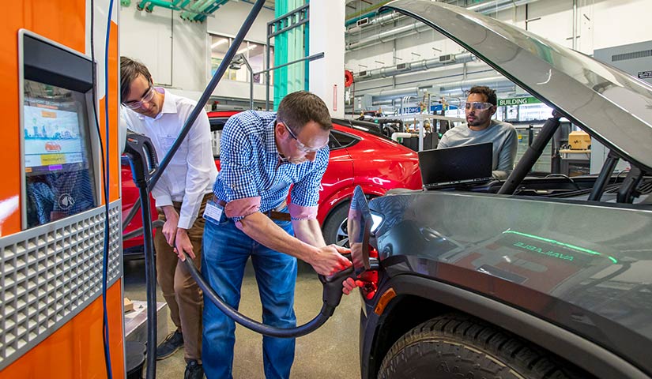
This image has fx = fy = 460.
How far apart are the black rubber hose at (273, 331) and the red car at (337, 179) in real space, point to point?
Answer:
2.13 m
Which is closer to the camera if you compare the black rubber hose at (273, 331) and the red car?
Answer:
the black rubber hose
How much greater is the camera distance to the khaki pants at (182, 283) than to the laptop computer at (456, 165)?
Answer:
0.48 m
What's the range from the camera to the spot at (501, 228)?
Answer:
1.32 m
